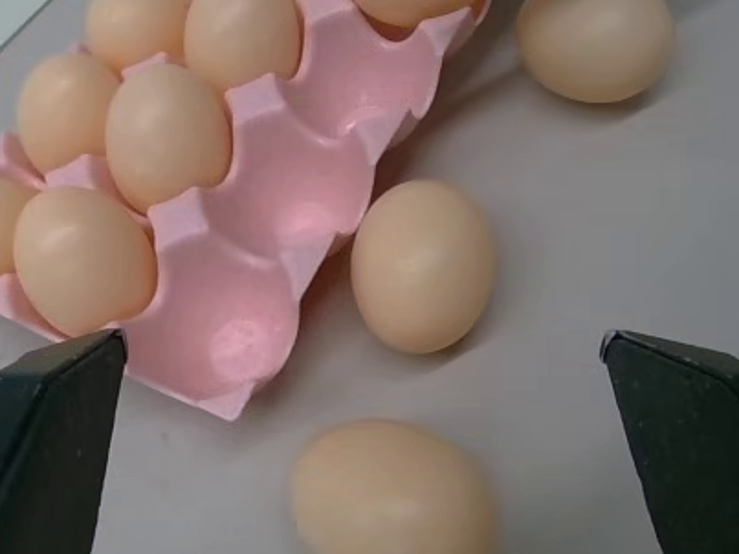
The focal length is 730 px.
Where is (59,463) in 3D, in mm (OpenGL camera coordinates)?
(-33, -20, -72)

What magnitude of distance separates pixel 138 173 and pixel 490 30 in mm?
138

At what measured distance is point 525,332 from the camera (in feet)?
0.646

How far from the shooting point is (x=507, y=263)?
0.692 ft

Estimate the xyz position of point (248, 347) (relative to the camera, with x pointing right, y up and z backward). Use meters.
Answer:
(-0.035, -0.020, -0.205)

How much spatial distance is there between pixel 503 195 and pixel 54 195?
132 millimetres

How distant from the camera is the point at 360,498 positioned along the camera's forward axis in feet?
0.482

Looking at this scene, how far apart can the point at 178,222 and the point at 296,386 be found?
5.6 cm

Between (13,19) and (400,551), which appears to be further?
(13,19)

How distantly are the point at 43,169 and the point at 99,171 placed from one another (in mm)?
27

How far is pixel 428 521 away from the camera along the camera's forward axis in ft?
0.474

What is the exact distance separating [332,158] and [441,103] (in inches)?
2.17

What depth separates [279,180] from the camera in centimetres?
22.0

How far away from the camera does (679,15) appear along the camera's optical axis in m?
0.251

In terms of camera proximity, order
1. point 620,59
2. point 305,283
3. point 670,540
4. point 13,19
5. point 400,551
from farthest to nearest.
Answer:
point 13,19
point 620,59
point 305,283
point 400,551
point 670,540

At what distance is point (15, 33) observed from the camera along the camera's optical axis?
0.324 metres

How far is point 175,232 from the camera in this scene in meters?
0.197

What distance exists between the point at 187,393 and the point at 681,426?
131 mm

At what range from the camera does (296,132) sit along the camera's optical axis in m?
0.217

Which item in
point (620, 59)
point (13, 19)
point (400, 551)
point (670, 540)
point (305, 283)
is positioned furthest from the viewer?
point (13, 19)

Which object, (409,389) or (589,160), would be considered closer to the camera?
(409,389)

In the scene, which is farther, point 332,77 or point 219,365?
point 332,77

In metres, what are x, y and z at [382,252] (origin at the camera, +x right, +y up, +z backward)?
(0.003, 0.006, -0.183)
